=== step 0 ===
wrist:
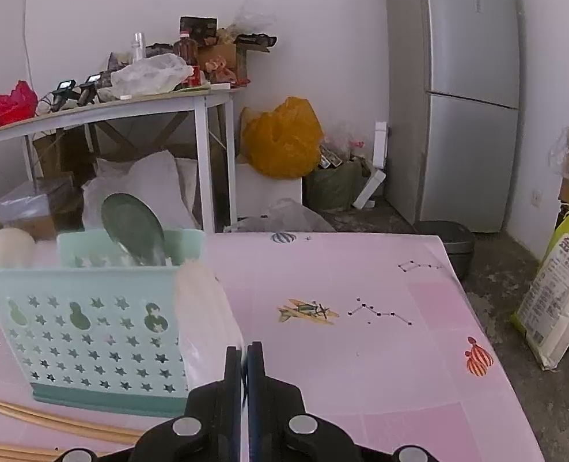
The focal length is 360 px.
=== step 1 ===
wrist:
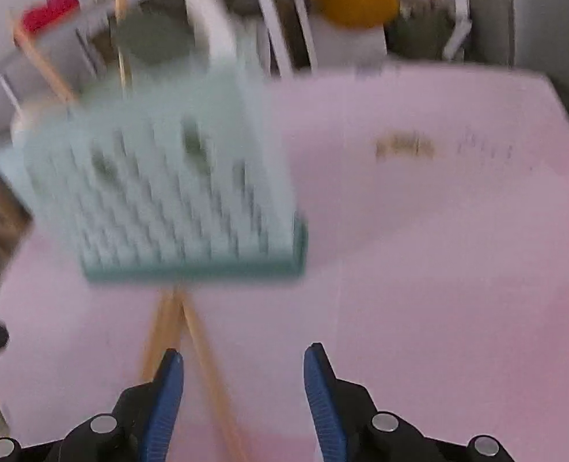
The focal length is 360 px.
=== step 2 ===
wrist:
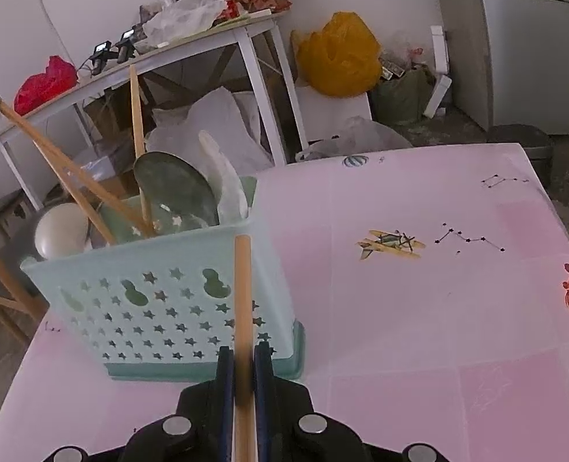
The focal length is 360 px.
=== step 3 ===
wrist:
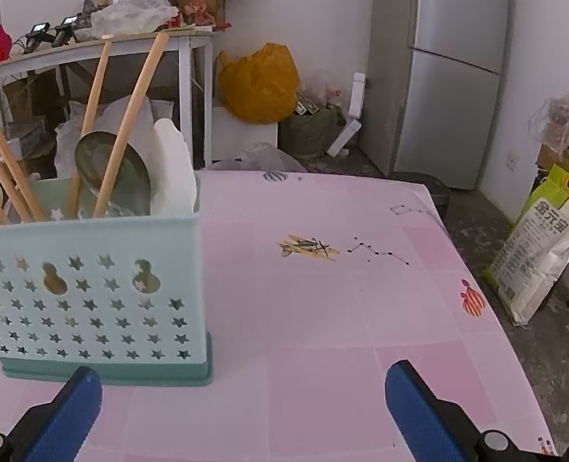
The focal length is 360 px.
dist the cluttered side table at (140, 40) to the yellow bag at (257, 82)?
876 millimeters.
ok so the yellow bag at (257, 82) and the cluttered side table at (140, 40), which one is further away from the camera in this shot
The yellow bag.
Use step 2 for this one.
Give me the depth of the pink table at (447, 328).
255 millimeters.
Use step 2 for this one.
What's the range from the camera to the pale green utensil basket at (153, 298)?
213 millimeters.
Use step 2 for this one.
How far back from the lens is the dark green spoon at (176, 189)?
214 millimeters.
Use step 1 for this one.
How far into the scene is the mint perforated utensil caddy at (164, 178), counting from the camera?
177 millimeters.
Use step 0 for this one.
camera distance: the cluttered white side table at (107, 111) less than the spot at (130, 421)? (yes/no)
No.
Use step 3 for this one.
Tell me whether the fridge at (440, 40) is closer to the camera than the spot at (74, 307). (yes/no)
No.
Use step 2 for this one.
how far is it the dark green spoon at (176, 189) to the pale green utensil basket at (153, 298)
72 millimeters.
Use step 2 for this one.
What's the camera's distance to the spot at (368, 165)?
497 millimeters.
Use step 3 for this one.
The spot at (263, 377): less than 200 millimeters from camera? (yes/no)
No.
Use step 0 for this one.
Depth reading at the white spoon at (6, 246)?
243 millimeters.
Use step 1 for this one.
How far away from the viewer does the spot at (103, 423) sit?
67 millimeters.
